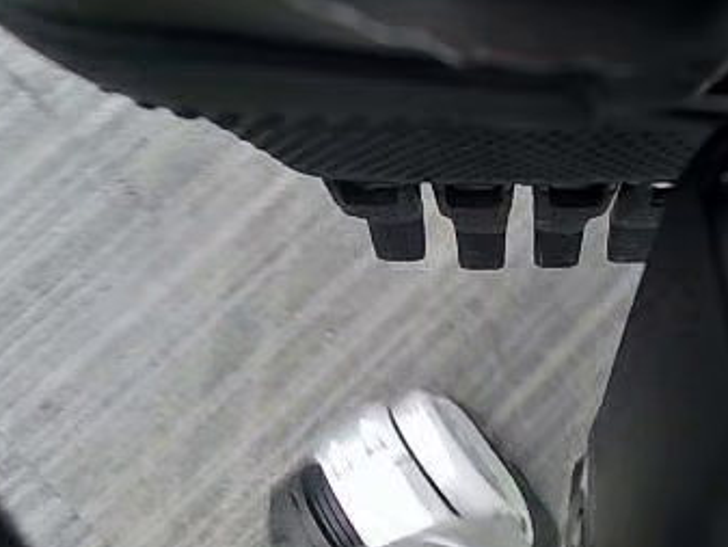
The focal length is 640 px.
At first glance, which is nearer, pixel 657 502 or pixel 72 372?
pixel 657 502

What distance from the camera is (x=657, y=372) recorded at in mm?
62

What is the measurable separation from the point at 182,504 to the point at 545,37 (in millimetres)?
632

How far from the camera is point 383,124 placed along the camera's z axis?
74 mm

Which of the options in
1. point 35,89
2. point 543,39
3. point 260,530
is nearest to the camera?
point 543,39

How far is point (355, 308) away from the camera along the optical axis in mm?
632

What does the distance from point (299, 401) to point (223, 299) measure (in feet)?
0.38

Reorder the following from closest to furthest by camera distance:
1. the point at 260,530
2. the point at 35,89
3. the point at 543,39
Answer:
the point at 543,39, the point at 260,530, the point at 35,89

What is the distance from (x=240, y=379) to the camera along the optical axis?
0.63 m

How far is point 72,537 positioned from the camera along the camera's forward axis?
619mm

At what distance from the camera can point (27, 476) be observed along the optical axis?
0.63m

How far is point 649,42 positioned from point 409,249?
96 mm

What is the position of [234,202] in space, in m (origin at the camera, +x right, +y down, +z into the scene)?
(-0.116, -0.064, 0.661)

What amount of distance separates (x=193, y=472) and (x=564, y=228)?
0.57 metres

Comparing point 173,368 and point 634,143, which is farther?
point 173,368

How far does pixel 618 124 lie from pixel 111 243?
0.65m

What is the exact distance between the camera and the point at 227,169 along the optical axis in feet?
2.19

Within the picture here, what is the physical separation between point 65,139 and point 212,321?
0.21 m

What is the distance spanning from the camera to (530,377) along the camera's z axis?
1.967 ft

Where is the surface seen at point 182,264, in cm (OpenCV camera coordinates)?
(-16.0, -0.5, 65.5)

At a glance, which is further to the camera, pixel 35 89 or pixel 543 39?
pixel 35 89

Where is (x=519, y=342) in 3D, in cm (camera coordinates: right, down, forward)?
(14.8, 6.6, 60.8)

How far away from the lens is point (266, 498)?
1.991ft
